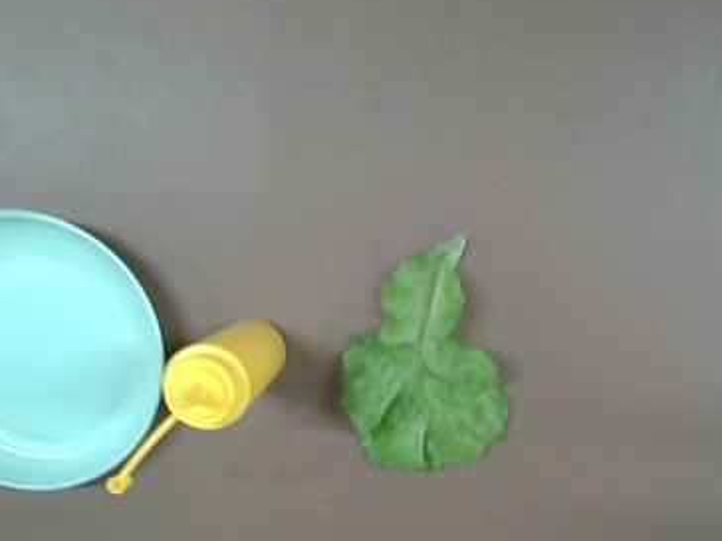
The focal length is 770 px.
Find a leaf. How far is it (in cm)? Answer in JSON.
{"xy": [423, 397], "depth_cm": 54.8}
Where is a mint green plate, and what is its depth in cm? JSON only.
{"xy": [22, 333], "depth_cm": 55.3}
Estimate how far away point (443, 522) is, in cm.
58.1
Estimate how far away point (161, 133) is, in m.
0.528
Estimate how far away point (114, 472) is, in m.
0.578
